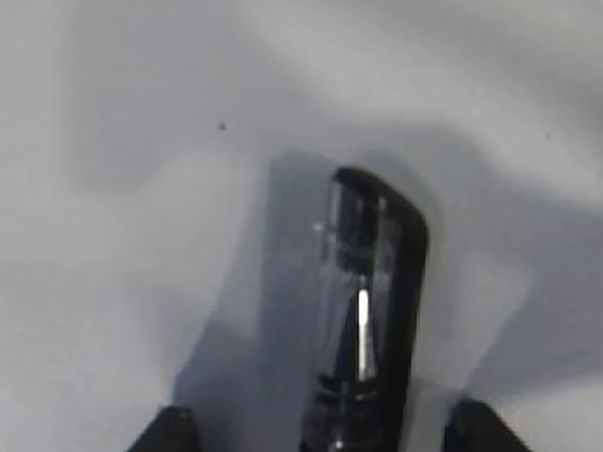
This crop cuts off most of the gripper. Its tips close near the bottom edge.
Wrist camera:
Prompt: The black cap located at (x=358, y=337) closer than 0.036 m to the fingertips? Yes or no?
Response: Yes

